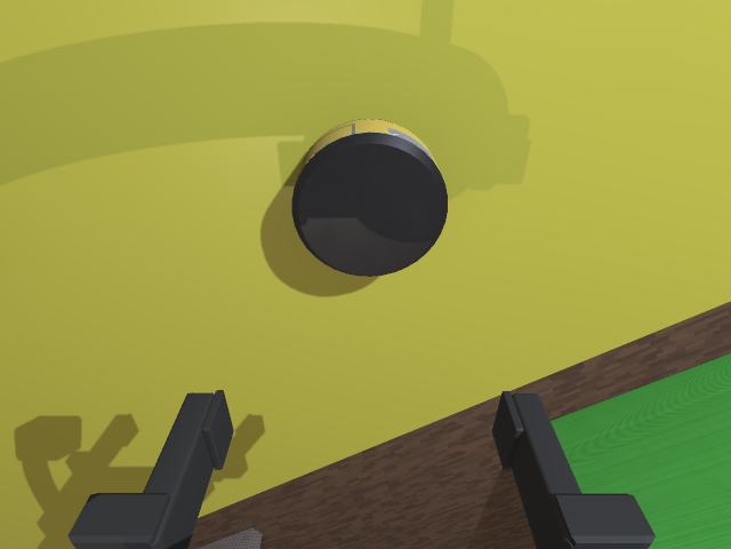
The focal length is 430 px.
more distant: point (x=467, y=467) or the can near (x=369, y=198) = point (x=467, y=467)
point (x=159, y=31) z-depth = 21 cm
point (x=190, y=128) observed depth = 23 cm
